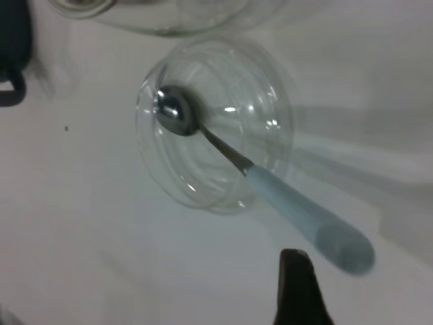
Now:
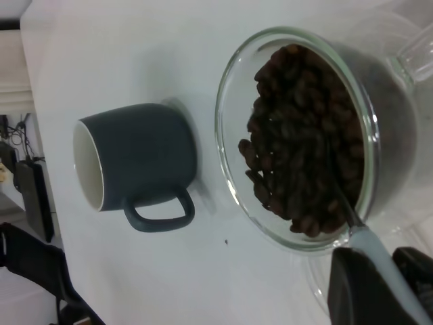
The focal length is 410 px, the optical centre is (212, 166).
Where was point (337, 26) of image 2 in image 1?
out of view
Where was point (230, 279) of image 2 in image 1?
[71, 172]
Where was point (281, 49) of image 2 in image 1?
out of view
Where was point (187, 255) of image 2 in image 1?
[26, 158]
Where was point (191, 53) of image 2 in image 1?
out of view
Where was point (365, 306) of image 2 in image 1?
on the gripper
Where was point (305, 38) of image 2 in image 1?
out of view
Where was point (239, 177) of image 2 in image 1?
out of view
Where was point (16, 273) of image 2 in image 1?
out of view
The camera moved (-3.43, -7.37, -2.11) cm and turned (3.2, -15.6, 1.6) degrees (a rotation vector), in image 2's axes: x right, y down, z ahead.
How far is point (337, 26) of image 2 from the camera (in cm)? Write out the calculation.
Match in image 1: out of view, so can't triangulate
Estimated depth ≈ 21.8 cm
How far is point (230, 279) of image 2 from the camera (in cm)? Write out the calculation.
Match in image 1: (71, 172)
Lens distortion: small
With the camera's turn undone = (71, 172) rotated by (-3.2, 15.6, -1.6) degrees = (188, 196)
Parallax in y = 196 - 279 = -83 px
Pixels from centre = 196 - 166 = 30 px
Depth = (focal length · move down - pixels from centre · move ahead) / parallax = (410 · (-7.37) - 30 · (-2.11)) / (-83) = (-3021.7 - (-63.3)) / (-83) = -2958.4 / (-83) = 35.6 cm
